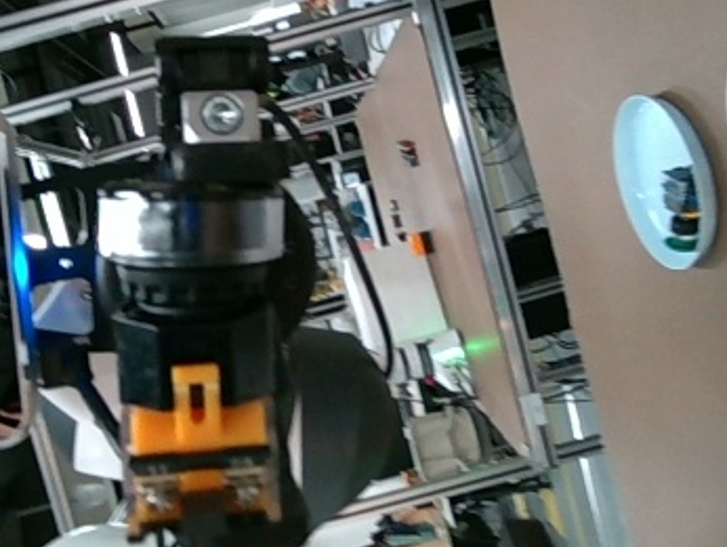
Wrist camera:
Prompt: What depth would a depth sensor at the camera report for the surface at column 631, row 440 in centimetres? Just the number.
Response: 122.6

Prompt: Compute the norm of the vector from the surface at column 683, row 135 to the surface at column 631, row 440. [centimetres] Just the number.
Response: 59.3

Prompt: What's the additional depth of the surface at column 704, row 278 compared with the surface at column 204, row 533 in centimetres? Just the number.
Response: 56.7

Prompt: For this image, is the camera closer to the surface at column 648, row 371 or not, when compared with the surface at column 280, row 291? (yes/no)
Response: no

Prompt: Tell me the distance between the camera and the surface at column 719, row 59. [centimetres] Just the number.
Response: 70.0

